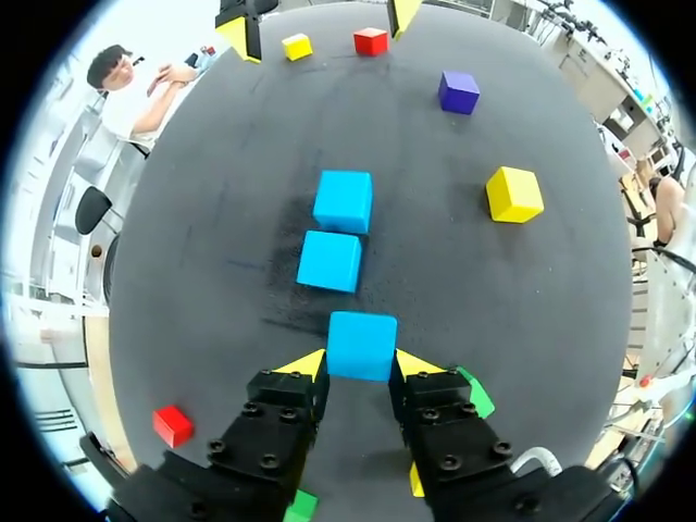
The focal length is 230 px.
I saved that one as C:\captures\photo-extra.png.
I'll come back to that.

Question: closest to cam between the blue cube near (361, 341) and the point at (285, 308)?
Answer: blue cube near (361, 341)

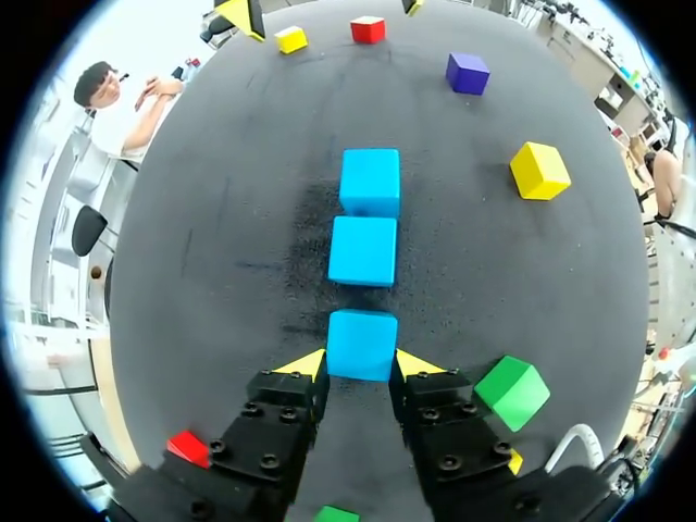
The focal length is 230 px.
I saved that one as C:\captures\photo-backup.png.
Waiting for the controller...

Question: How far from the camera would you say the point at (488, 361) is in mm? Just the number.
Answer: 114

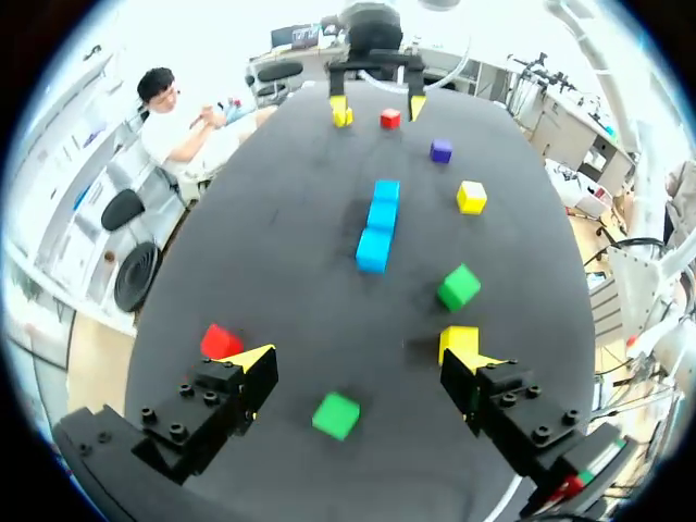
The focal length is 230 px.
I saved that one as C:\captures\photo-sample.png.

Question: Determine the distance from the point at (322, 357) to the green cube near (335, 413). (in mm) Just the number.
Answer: 63

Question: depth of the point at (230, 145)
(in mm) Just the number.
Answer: 905

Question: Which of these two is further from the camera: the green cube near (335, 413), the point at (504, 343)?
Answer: point at (504, 343)

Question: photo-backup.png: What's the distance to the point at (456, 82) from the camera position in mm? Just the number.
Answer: 137

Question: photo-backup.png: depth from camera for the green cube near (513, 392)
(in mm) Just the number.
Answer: 83

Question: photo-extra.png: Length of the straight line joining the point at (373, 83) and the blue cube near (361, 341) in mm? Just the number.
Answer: 236

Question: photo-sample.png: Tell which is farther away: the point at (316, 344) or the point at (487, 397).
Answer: point at (316, 344)

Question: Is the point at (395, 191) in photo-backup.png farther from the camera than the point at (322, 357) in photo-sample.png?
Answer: No.

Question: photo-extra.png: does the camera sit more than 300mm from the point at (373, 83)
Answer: No.

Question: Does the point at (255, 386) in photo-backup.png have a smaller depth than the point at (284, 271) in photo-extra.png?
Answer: Yes.

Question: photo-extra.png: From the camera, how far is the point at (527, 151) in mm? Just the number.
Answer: 154

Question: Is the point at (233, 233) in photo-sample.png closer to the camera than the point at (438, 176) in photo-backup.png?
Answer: No.

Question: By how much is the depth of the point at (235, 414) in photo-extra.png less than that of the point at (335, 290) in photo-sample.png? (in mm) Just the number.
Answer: 105

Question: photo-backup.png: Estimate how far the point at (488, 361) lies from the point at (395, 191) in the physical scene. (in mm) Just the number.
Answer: 112

